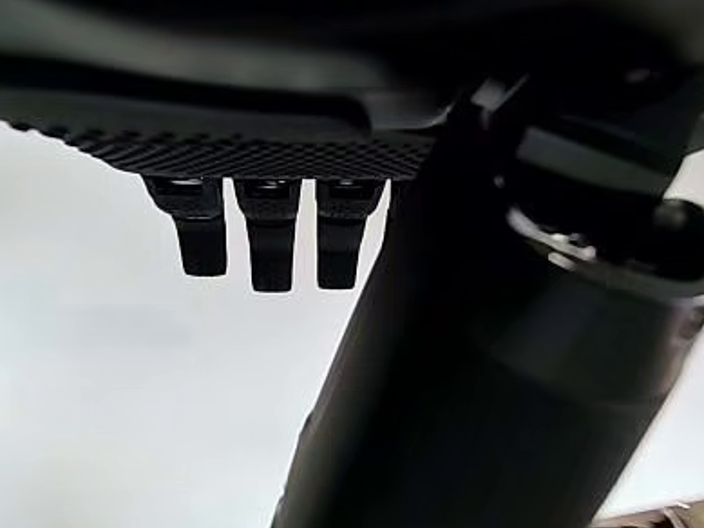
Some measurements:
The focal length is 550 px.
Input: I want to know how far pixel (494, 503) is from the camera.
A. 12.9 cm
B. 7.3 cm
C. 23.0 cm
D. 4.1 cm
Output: B.
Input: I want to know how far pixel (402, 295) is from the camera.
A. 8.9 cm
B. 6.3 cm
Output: B.
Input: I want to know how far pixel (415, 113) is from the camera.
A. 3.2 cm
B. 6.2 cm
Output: B.
